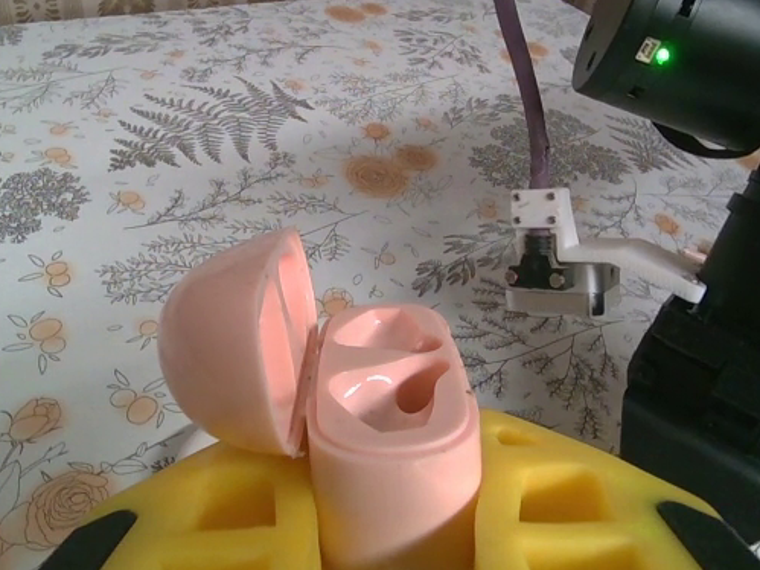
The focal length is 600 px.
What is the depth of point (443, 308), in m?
0.321
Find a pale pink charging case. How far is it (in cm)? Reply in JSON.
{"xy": [373, 386], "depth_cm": 7.9}
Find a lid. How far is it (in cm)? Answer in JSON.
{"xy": [238, 322], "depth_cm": 6.3}
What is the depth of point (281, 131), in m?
0.416
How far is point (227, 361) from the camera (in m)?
0.063
